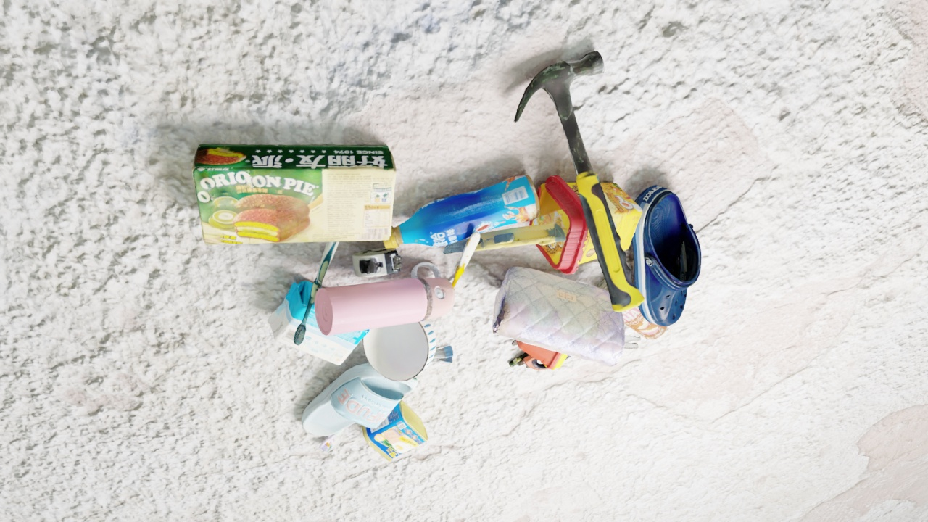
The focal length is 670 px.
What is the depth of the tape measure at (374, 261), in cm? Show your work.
Edge pixels: (352, 265), (401, 260)
Real size parallel to the image plane ~ 6.9 cm
Apparent size = sqrt((401 - 352)**2 + (265 - 260)**2) = 49 px
Depth = focal length * real size / apparent size = 670 * 6.9 / 49 = 94.3 cm
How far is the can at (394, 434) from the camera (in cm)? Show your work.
Edge pixels: (374, 449), (418, 416)
Real size parallel to the image plane ~ 10.1 cm
Apparent size = sqrt((418 - 374)**2 + (449 - 416)**2) = 55 px
Depth = focal length * real size / apparent size = 670 * 10.1 / 55 = 123.0 cm
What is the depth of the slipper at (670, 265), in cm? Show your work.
Edge pixels: (661, 186), (669, 326)
Real size parallel to the image plane ~ 21.4 cm
Apparent size = sqrt((669 - 661)**2 + (326 - 186)**2) = 140 px
Depth = focal length * real size / apparent size = 670 * 21.4 / 140 = 102.4 cm
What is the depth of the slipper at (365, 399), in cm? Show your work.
Edge pixels: (303, 426), (415, 380)
Real size parallel to the image plane ~ 20.5 cm
Apparent size = sqrt((415 - 303)**2 + (426 - 380)**2) = 121 px
Depth = focal length * real size / apparent size = 670 * 20.5 / 121 = 113.5 cm
